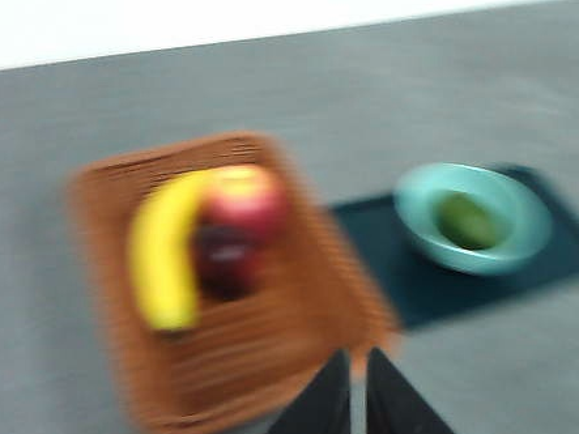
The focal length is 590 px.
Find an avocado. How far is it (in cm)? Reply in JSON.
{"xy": [467, 224], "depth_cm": 55.7}
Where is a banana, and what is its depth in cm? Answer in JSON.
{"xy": [164, 281], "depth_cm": 47.9}
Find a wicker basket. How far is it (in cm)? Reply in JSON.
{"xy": [258, 347], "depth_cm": 49.0}
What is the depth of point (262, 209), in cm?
52.8
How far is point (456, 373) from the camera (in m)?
0.496
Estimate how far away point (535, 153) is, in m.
0.713
